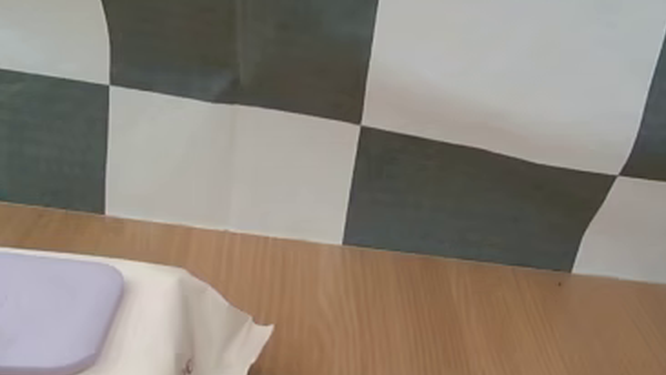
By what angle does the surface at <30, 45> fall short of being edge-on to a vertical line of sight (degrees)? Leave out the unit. 0
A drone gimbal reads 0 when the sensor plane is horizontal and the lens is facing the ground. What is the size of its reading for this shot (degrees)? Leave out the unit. 64
